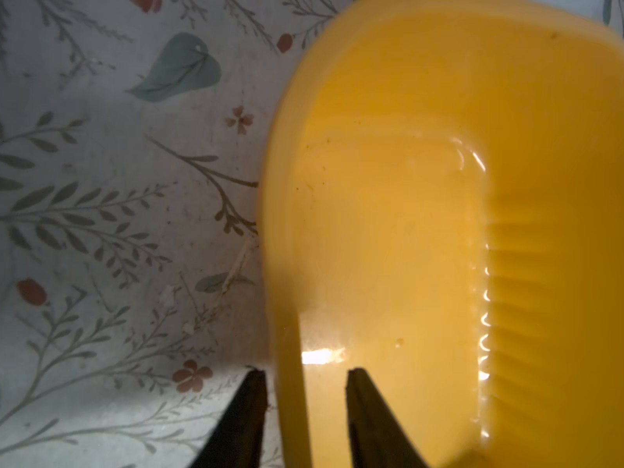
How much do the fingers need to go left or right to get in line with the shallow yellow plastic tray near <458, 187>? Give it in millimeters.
Right 82 mm
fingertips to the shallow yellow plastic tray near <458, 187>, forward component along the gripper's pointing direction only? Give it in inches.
2.8 in
